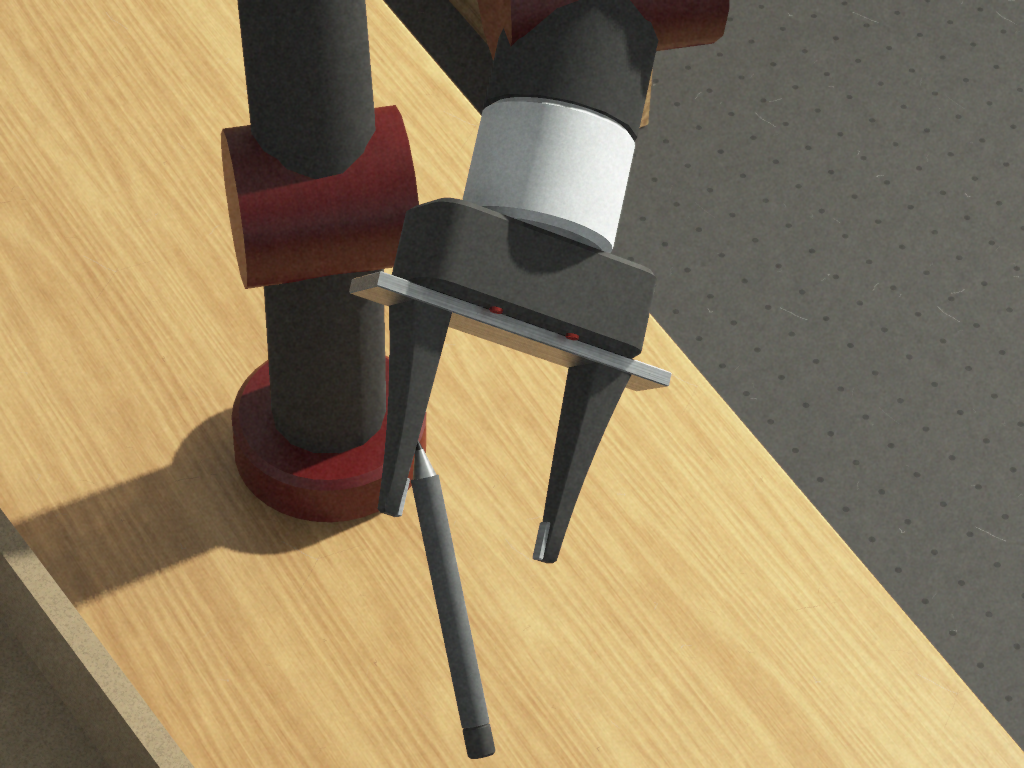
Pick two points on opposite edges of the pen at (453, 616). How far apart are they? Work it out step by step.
True span ≈ 12.0 cm
Edges: (417, 442), (482, 757)
Span in the image = √((482 - 417)² + (757 - 442)²) = 322 px
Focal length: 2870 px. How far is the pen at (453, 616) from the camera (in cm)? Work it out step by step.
Depth = focal length · true span / span in the image = 2870 · 12.0 / 322 = 107.0 cm
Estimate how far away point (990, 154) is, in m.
2.620
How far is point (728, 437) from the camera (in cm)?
157.9
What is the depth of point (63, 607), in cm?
140.1
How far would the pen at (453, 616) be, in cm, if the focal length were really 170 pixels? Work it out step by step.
Depth = focal length · true span / span in the image = 170 · 12.0 / 322 = 6.3 cm
